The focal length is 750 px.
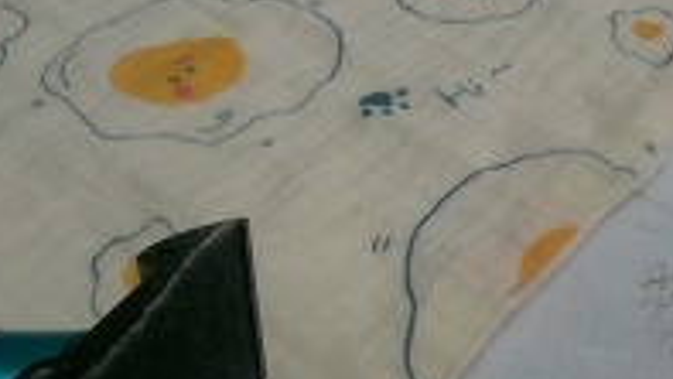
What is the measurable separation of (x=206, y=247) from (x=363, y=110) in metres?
0.130

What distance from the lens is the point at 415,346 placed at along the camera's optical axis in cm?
16.1

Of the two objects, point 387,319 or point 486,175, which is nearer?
point 387,319

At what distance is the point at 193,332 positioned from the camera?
0.287 ft

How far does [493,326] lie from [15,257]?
0.117 metres

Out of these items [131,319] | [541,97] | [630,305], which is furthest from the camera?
[541,97]

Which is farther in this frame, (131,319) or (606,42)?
(606,42)

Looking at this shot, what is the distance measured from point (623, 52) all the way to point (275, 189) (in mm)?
115

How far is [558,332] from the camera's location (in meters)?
0.158

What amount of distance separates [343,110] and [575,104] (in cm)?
6.7

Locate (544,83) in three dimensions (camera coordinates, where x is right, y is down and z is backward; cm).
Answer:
(6.2, -3.2, -21.7)

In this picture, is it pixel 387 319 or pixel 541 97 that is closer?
pixel 387 319

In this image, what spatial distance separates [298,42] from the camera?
0.245 m

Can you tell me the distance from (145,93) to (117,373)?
0.172 metres

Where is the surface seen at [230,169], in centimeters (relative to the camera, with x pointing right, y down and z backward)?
(-2.7, -0.5, -20.8)

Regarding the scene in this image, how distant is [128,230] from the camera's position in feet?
0.646

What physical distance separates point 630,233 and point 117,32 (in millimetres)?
175

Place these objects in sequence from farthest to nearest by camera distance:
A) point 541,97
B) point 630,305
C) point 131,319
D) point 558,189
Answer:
point 541,97 > point 558,189 > point 630,305 > point 131,319

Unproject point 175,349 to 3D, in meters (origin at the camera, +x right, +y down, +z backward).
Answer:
(-0.017, 0.017, -0.083)

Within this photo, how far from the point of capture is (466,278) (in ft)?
0.563

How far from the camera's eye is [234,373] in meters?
0.097

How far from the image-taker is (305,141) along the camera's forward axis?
212 millimetres

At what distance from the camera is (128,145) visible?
219 millimetres
